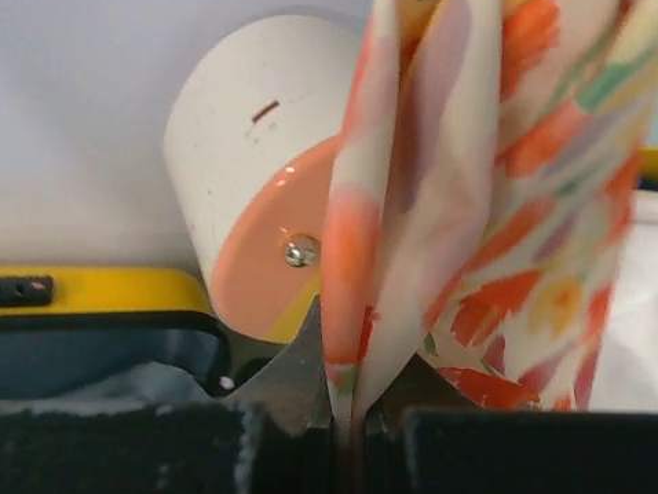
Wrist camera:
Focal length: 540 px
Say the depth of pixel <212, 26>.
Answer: 17.3 inches
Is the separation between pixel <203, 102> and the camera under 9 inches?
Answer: no
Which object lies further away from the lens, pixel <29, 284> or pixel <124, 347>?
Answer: pixel <124, 347>
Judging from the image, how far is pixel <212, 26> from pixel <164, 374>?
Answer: 15.3 inches
